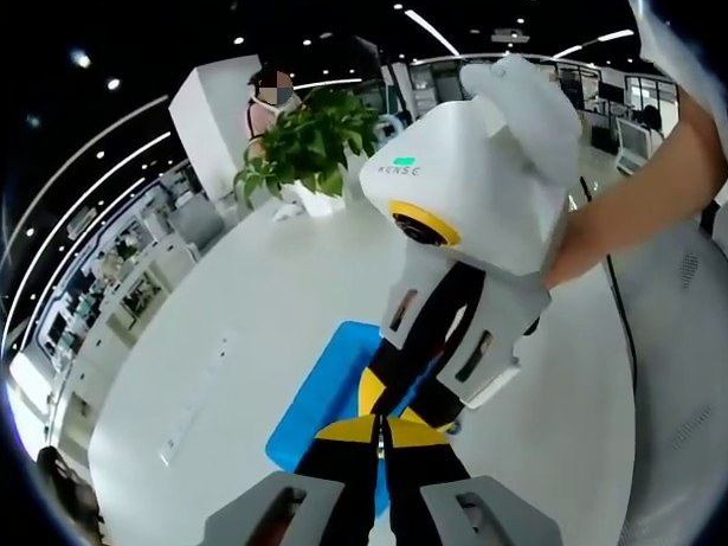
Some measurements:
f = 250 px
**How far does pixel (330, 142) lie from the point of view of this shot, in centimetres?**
51.8

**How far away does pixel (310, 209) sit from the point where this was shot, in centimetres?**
69.4

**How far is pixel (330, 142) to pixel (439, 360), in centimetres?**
54.0

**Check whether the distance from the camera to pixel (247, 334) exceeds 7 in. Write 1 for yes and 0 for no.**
1

